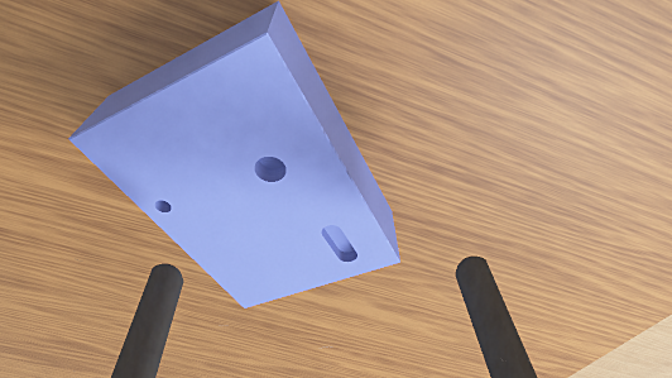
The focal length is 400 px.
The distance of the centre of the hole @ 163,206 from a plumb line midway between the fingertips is 2.4 in.
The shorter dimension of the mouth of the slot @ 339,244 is 0.3 in.
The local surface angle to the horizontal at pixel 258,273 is 0 deg.
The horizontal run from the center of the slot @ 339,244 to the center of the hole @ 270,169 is 1.8 in.
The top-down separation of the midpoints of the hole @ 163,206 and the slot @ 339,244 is 2.8 in.
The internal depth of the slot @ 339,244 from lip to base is 0.2 in.
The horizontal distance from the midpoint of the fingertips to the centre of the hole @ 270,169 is 1.1 in.
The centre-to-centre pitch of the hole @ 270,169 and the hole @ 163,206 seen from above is 1.8 in.
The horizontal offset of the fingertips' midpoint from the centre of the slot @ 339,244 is 0.7 in.
